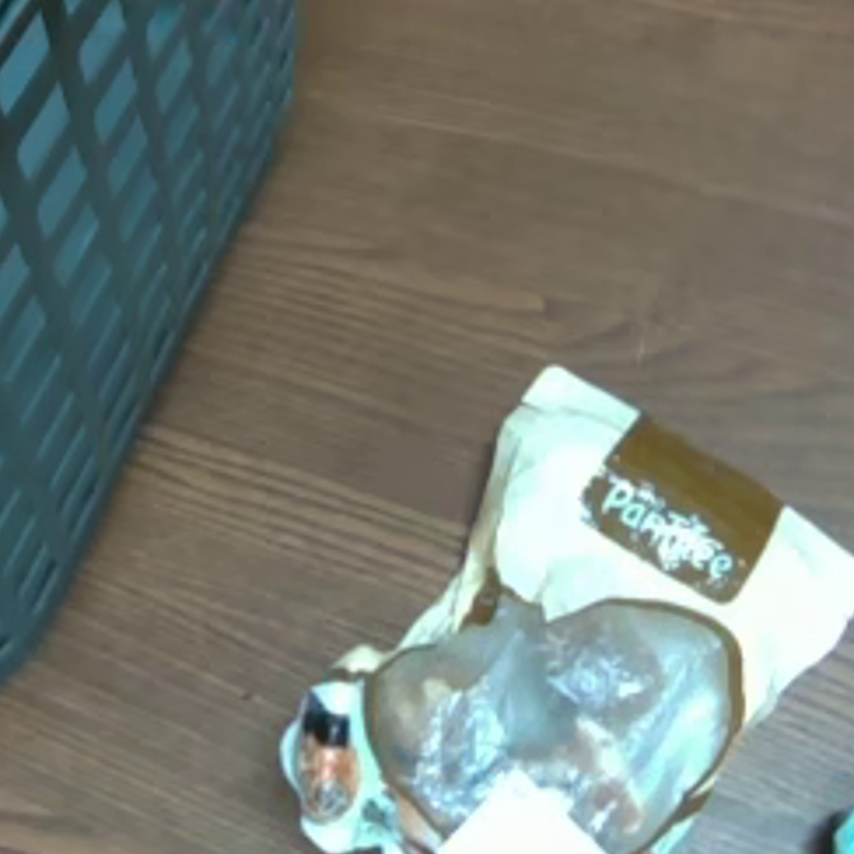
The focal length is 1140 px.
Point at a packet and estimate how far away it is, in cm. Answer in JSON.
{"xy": [505, 750], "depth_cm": 38.7}
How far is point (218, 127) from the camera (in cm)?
42.6
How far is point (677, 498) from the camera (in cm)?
44.3
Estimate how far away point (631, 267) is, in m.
0.530
